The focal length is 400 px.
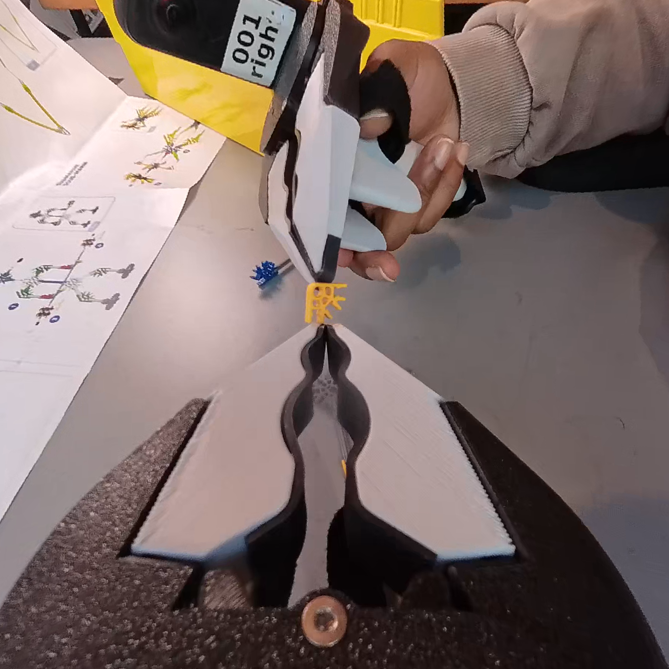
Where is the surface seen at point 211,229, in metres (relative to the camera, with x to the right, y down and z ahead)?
(-0.097, -0.081, 0.322)

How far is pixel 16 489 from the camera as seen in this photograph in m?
0.192

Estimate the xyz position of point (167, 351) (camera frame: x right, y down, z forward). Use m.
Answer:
(-0.102, 0.011, 0.244)

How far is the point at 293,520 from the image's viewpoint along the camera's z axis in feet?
0.222

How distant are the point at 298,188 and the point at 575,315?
7.34 inches

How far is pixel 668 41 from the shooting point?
0.267m

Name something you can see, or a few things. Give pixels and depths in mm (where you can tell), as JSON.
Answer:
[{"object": "yellow bin", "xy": [217, 99], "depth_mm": 380}, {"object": "rod", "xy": [286, 267]}, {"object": "grey table", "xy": [525, 355], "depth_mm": 226}, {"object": "small flat yellow connector", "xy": [323, 302], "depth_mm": 147}]

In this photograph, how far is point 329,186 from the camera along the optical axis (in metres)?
0.148

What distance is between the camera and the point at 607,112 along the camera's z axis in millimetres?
279

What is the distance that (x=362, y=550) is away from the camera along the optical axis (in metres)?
0.071

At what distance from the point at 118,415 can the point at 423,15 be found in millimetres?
442

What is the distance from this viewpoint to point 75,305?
0.905 feet

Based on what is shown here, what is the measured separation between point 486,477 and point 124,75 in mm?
662

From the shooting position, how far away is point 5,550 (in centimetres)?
17.3

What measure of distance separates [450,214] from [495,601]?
10.47 inches
